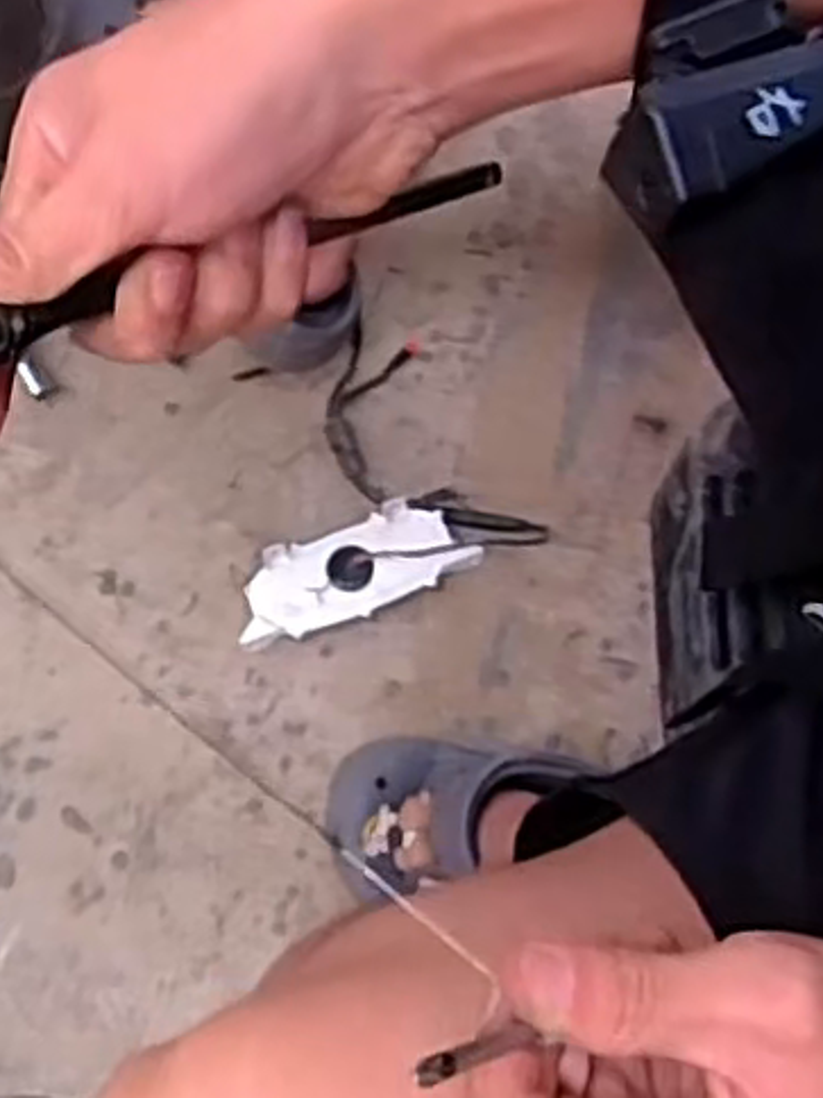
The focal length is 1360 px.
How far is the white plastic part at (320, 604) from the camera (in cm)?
84.0
